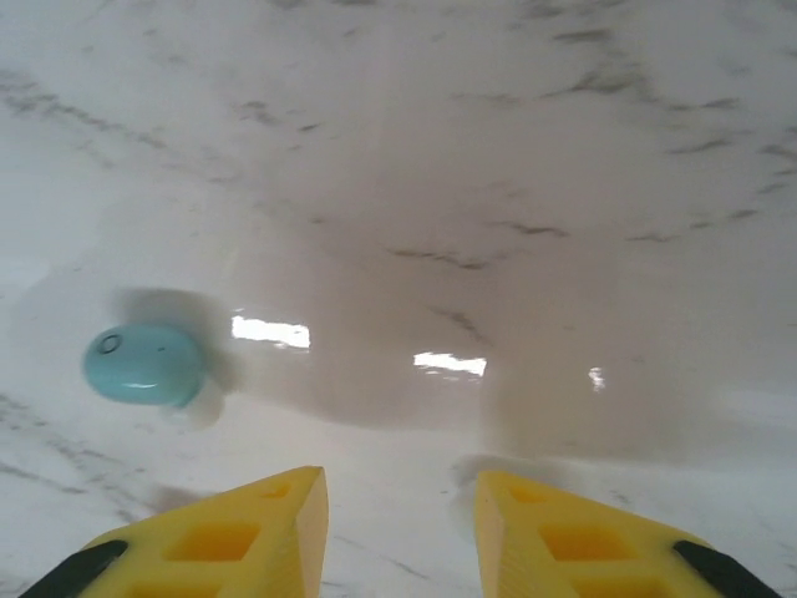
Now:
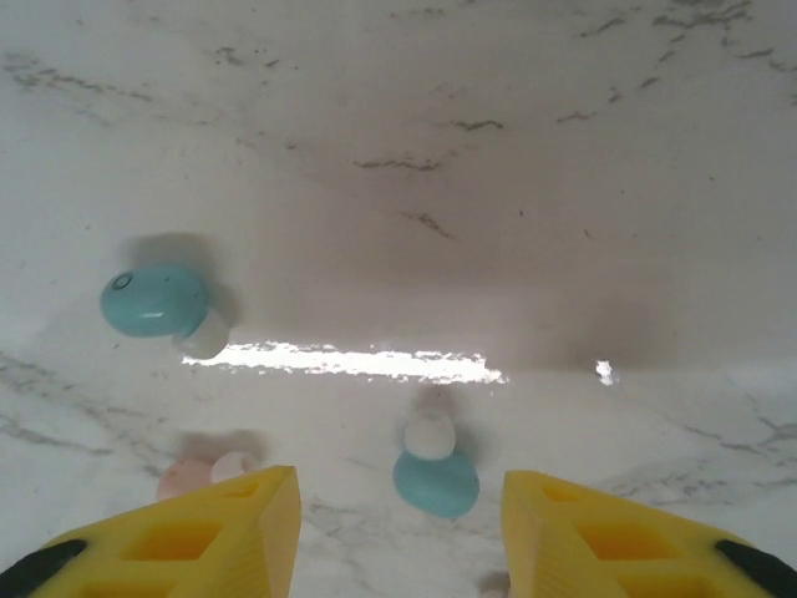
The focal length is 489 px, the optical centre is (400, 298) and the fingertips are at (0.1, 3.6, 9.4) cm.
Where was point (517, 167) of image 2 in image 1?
[573, 280]
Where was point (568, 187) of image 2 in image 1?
[627, 309]
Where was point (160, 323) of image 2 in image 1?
[150, 392]
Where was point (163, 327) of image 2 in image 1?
[154, 395]
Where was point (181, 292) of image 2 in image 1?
[176, 363]
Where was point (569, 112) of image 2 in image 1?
[644, 232]
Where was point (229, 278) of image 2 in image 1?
[231, 344]
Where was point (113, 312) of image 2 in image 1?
[97, 377]
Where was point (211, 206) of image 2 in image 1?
[219, 269]
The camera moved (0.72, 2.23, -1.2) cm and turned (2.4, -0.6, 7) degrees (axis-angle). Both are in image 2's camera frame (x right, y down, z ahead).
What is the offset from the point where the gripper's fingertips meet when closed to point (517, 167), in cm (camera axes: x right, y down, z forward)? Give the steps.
Same point in image 1: (573, 280)
Lens distortion: small
Without the rotation = (573, 280) rotated by (-2.4, 0.6, -7) degrees = (576, 279)
Shift in y = 279 - 167 = 112 px
Pixels from centre = 279 - 298 = -19 px
Depth = (focal length × move down - pixels from centre × move ahead) / shift = (489 × 2.23 - (-19) × (-1.2)) / 112 = (1090.47 - 22.8) / 112 = 1067.67 / 112 = 9.5 cm
Right of the camera = (x - centre x) × depth / focal length = (517 - 400) × 9.5 / 489 = 2.3 cm
Down from the camera = (y - centre y) × depth / focal length = (167 - 298) × 9.5 / 489 = -2.5 cm
From the fingertips = (right, down, depth) - fingertips = (2.3, -2.5, 9.5) - (0.1, 3.6, 9.4) = (2.2, -6.1, 0.1) cm
If I closed now, would that point be between the fingertips? no
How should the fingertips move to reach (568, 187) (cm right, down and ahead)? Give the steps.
Same point in image 1: (627, 309)
Lens distortion: small
Without the rotation = (627, 309) rotated by (-2.4, 0.6, -7) degrees = (634, 301)
Shift in y = 301 - 187 = 114 px
Pixels from centre = 301 - 298 = 3 px
Depth = (focal length × move down - pixels from centre × move ahead) / shift = (489 × 2.23 - 3 × (-1.2)) / 114 = (1090.47 - (-3.6)) / 114 = 1094.07 / 114 = 9.6 cm
Right of the camera = (x - centre x) × depth / focal length = (568 - 400) × 9.6 / 489 = 3.3 cm
Down from the camera = (y - centre y) × depth / focal length = (187 - 298) × 9.6 / 489 = -2.2 cm
From the fingertips = (right, down, depth) - fingertips = (3.3, -2.2, 9.6) - (0.1, 3.6, 9.4) = (3.2, -5.8, 0.2) cm
If I closed now, would that point be between the fingertips? no
